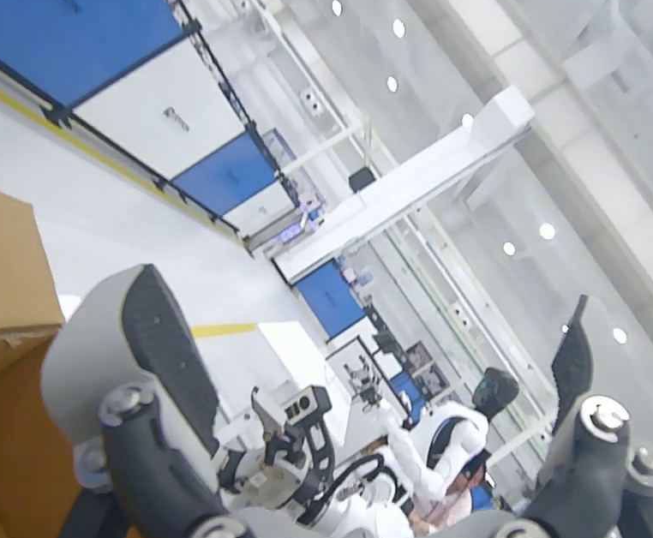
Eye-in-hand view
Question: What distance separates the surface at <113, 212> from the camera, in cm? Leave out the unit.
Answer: 274.0

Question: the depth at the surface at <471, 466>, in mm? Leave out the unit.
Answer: 1754

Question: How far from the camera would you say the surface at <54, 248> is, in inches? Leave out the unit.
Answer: 76.4

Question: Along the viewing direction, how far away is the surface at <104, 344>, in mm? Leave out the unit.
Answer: 84

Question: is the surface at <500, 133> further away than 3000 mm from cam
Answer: yes

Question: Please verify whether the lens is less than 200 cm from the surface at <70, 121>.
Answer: no

